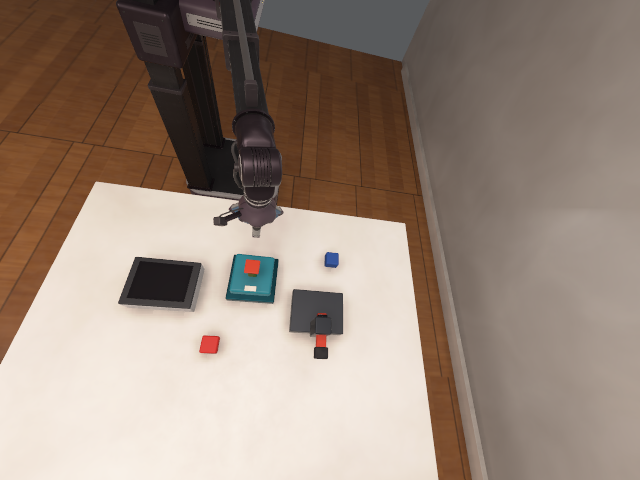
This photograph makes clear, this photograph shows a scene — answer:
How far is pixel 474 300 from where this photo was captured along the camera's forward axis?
5.228ft

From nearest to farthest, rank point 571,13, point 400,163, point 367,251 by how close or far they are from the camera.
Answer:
point 367,251 → point 571,13 → point 400,163

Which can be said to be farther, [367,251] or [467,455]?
[467,455]

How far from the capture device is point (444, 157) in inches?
81.37

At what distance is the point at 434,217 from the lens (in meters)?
2.067

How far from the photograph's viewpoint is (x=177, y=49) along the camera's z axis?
34.27 inches

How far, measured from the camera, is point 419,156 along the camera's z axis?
2399 millimetres

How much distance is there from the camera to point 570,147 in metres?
1.153

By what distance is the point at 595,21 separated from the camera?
43.82 inches

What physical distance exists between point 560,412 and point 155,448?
149.3 centimetres

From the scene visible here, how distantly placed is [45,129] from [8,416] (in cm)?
204.9

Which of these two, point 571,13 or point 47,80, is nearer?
point 571,13

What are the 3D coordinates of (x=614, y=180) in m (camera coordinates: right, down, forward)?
(1.123, -0.227, 0.986)

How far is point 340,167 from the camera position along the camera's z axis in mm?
2218

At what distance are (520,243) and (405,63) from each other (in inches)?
103.53

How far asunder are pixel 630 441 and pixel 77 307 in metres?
1.834

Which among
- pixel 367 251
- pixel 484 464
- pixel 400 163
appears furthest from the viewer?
pixel 400 163

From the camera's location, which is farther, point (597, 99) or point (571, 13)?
point (571, 13)

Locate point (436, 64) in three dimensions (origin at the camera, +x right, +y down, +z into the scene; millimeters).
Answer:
(1058, -1594, 2349)

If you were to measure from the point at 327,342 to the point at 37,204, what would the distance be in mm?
1992

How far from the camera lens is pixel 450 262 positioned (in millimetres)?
1851

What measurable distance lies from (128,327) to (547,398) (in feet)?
5.465

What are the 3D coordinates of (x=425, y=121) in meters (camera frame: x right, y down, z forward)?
(0.989, -1.111, 2.424)
